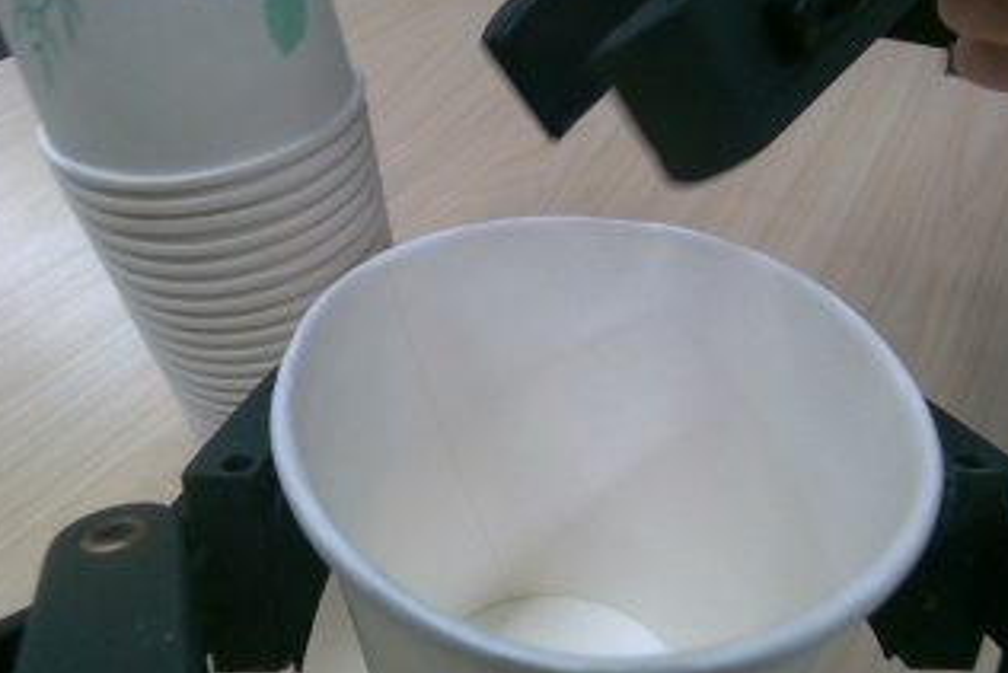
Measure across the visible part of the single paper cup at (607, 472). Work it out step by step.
Actual size: about 5.9 cm
Endpoints: (279, 472), (942, 472)
Size in pixels = 942 - 279 = 663 px
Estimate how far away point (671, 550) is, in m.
0.105
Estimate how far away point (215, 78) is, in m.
0.129
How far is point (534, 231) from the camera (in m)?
0.091
